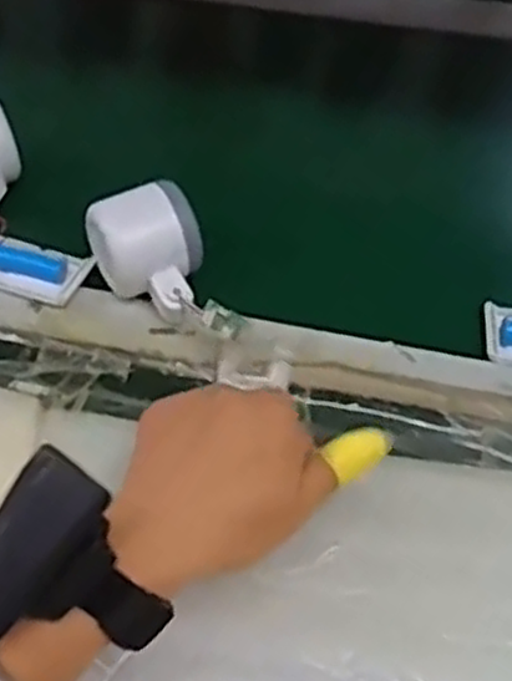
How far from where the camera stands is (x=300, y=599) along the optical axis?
44.0cm

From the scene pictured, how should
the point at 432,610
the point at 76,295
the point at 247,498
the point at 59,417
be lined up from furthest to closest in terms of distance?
the point at 76,295, the point at 59,417, the point at 432,610, the point at 247,498

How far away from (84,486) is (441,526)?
0.21m

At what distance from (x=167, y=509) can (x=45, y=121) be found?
0.72 meters

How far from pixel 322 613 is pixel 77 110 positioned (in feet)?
2.36

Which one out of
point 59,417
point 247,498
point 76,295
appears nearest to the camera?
point 247,498

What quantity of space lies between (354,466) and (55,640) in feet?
0.51

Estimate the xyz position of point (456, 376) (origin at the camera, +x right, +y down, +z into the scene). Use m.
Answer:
(0.115, 0.022, 0.520)

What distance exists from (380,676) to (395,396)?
6.32 inches

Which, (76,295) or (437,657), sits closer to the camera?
(437,657)

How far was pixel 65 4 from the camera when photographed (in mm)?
993

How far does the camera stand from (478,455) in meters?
0.49

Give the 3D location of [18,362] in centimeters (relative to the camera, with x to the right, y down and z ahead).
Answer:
(-14.1, 1.3, 52.4)

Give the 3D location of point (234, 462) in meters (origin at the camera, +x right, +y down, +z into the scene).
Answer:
(-0.009, 0.054, 0.393)

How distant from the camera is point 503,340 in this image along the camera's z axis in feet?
1.76

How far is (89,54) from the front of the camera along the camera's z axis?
3.230 ft

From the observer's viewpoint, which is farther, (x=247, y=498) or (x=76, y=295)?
(x=76, y=295)

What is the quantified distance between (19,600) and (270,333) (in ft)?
0.85

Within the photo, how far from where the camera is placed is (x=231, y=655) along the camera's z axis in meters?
0.42

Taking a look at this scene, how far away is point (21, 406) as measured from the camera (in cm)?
49.8

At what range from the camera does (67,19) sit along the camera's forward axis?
99.0 cm

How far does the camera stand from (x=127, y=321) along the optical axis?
540 millimetres
